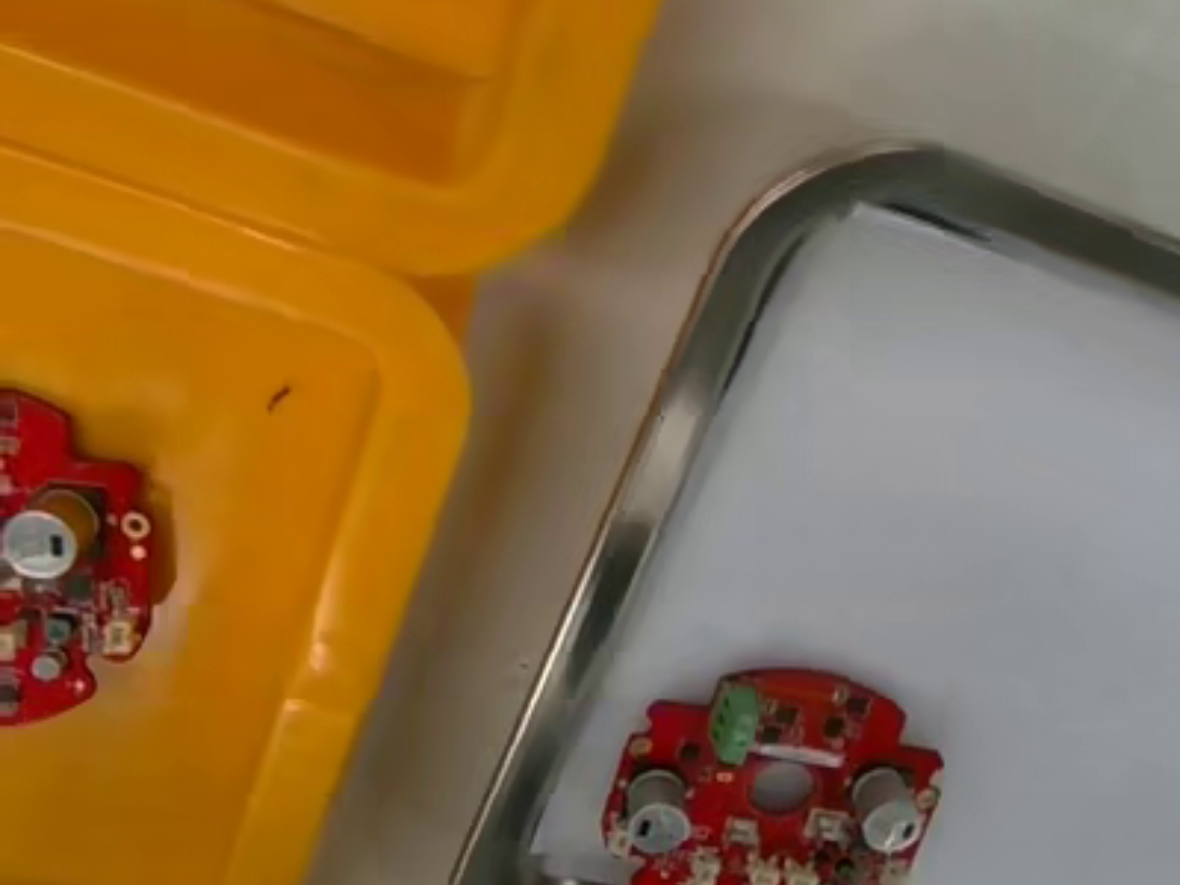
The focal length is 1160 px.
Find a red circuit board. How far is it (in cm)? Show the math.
Location: (768, 806)
Edge pixels: (618, 768), (918, 843)
Apparent size = √((918 - 618)² + (843 - 768)²) = 309 px
True size ≈ 8.3 cm
Distance from the camera = focal length · true size / apparent size = 1160 · 8.3 / 309 = 31.2 cm
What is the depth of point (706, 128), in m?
0.250
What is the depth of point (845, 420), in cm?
27.7
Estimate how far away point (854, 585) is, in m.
0.299
